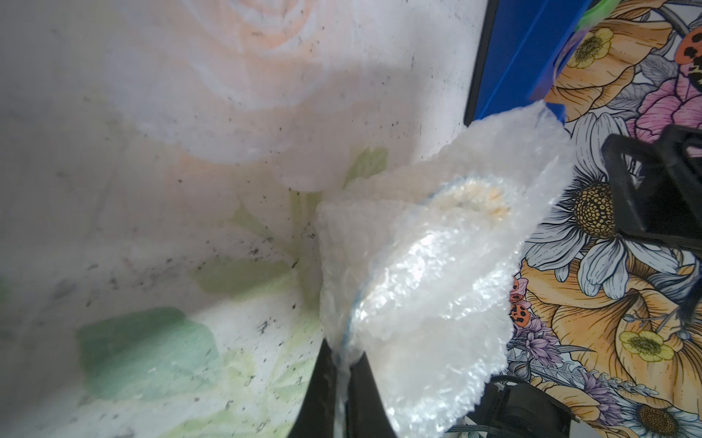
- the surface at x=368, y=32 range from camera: 111 mm
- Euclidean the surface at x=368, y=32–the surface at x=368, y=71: 15 mm
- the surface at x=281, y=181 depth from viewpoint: 99 mm
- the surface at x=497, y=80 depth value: 197 mm
